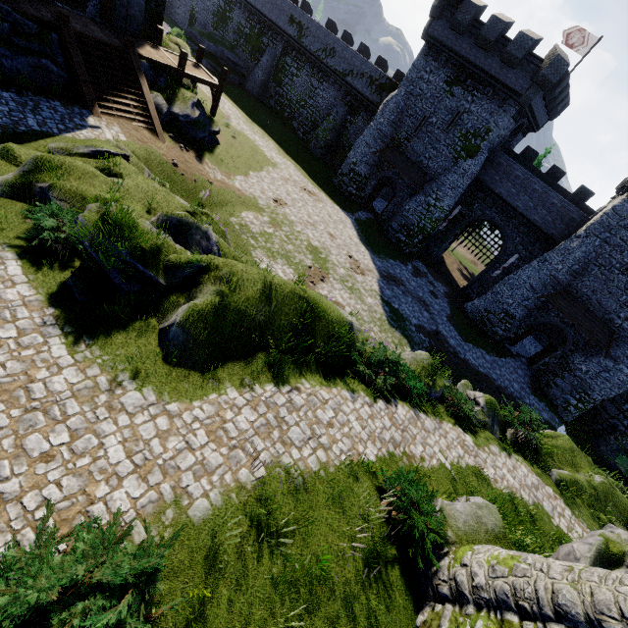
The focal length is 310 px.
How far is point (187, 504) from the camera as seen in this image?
6.03m

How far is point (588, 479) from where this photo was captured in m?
15.2

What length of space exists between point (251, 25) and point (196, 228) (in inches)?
1770

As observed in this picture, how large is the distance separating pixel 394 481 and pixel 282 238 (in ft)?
51.5

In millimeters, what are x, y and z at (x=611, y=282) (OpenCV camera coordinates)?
(21933, -2349, 23125)

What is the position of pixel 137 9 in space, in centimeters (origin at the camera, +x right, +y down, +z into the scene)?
(-1017, -1759, 1812)

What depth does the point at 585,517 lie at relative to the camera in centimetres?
1352

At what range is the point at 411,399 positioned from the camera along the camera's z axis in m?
12.7

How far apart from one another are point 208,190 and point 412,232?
19.7m

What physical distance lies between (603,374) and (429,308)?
45.1ft

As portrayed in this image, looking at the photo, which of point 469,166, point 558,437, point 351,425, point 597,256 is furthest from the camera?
point 469,166

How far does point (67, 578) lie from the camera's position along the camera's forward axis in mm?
4137

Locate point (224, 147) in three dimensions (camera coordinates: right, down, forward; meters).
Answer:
(-7.02, -13.00, 24.55)

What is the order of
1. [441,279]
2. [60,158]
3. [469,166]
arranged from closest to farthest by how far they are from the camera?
[60,158]
[469,166]
[441,279]

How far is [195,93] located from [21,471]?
22921 mm

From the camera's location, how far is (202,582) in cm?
538

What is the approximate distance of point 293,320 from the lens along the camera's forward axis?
10.4 metres

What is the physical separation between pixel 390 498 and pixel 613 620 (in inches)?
155

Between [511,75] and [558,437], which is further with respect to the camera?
[511,75]

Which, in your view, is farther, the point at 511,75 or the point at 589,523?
the point at 511,75

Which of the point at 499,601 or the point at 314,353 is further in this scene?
the point at 314,353

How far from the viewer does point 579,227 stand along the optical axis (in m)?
25.6

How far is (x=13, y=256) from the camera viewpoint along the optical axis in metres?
8.12
